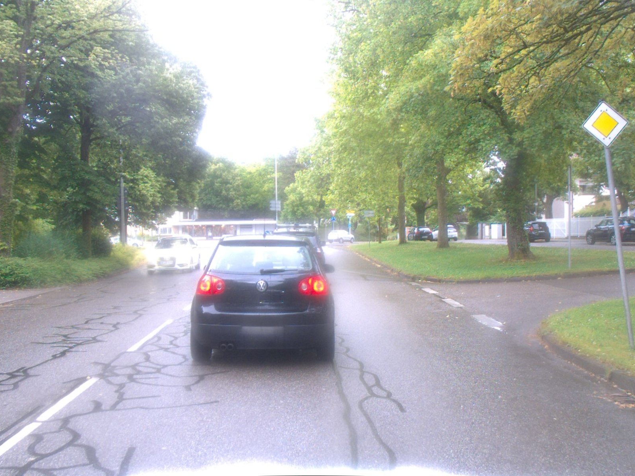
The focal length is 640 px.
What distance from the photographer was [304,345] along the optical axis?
706 cm

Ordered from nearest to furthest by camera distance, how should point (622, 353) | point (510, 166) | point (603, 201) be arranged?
point (622, 353) → point (510, 166) → point (603, 201)

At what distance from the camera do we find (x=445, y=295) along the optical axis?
15.6m

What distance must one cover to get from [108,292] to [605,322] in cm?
1255

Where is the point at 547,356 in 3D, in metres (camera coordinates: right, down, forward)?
(2.95, 1.46, 8.28)

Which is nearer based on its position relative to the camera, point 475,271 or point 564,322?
point 564,322

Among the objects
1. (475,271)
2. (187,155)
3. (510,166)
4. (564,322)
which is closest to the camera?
(564,322)

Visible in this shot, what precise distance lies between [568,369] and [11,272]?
55.9 feet

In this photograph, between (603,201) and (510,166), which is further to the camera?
(603,201)

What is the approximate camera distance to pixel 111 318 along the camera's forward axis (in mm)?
11839

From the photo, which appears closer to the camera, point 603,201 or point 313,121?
point 313,121

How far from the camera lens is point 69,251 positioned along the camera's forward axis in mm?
23370

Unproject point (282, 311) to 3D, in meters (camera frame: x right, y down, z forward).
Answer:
(-0.38, 0.78, 7.06)

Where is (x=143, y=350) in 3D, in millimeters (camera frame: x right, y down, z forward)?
(-2311, 1418, 8476)

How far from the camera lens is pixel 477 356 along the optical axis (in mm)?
8225

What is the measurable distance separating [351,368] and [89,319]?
640 cm

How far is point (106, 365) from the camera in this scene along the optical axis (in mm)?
7468

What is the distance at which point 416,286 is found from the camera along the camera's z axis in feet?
61.1

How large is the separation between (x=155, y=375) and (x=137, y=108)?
21340 mm

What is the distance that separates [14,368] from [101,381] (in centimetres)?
138

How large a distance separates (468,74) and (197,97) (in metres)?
20.3

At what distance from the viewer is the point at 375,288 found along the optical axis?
1790cm

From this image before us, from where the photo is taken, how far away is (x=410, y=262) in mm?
27880
